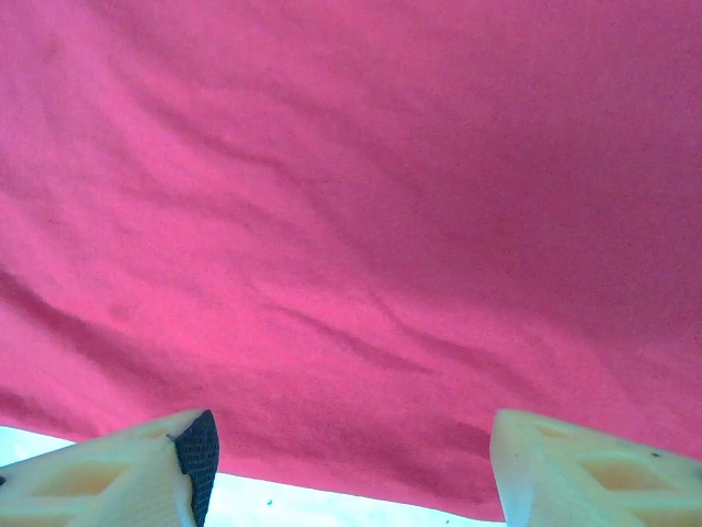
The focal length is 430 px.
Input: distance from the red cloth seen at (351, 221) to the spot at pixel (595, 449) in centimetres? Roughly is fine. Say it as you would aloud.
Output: Ten centimetres
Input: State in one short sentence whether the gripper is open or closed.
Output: The gripper is open.
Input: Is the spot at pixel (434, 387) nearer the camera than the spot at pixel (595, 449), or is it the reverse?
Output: The spot at pixel (595, 449)
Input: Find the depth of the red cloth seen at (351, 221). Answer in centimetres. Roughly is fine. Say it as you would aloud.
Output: Sixteen centimetres
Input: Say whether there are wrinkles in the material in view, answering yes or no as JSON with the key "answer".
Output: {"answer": "yes"}
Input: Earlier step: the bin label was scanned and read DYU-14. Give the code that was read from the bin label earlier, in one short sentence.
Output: The bin label read DYU-14.
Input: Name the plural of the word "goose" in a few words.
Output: The plural is "geese".
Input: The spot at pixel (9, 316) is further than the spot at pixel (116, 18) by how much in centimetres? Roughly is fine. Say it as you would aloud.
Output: Three centimetres
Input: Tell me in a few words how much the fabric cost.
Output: Can't tell from the photo.
